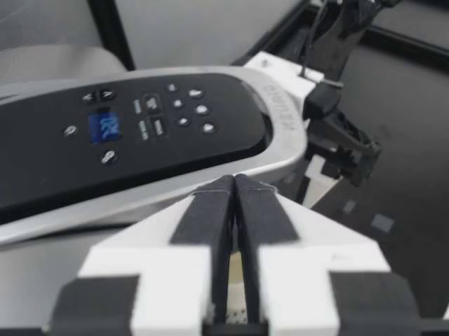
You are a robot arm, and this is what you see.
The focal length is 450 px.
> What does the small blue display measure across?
Roughly 0.017 m.
